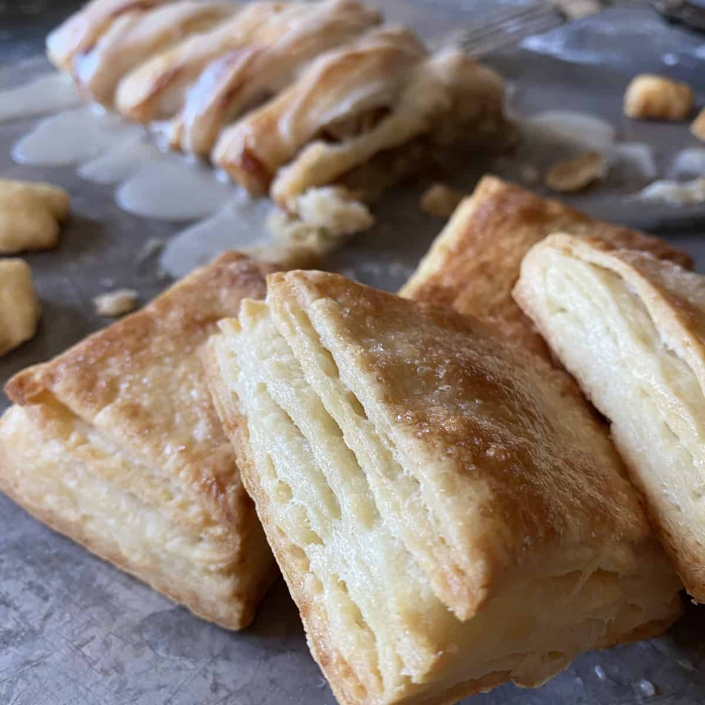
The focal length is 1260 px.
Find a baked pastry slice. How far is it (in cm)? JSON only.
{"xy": [500, 252], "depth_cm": 32.8}
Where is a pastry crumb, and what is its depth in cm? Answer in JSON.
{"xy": [333, 211], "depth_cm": 37.9}
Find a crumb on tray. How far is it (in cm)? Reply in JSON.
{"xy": [658, 98], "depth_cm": 43.5}
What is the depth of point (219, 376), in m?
0.284
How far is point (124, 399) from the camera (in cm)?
28.8
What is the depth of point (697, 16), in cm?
44.9
